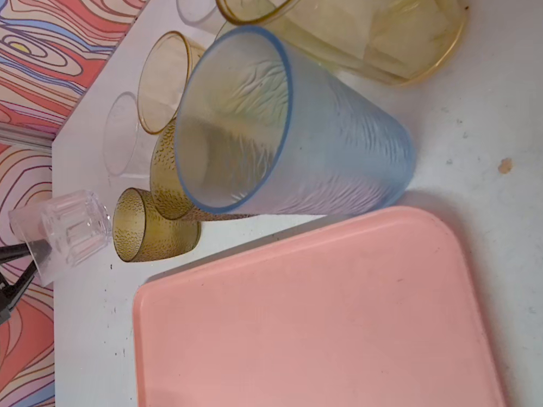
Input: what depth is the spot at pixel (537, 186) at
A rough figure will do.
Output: 9 inches.
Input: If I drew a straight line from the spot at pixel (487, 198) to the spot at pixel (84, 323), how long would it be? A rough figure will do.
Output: ~24 inches
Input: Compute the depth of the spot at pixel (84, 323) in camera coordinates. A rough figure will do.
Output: Depth: 23 inches.
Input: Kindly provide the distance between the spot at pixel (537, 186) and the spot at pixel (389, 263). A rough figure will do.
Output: Just about 3 inches.
